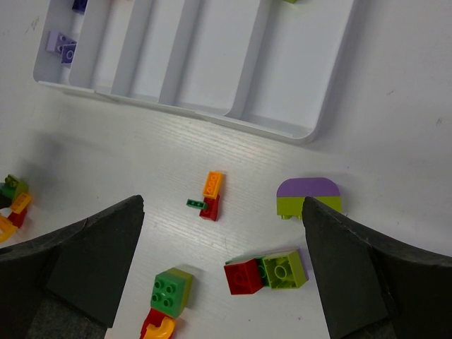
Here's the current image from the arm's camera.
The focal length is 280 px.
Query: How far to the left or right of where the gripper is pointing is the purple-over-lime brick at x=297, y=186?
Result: Right 73 mm
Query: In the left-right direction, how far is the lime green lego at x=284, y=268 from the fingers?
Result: Right 56 mm
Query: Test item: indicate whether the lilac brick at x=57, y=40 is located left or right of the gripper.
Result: Left
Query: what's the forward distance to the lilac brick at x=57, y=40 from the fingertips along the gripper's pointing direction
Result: 338 mm
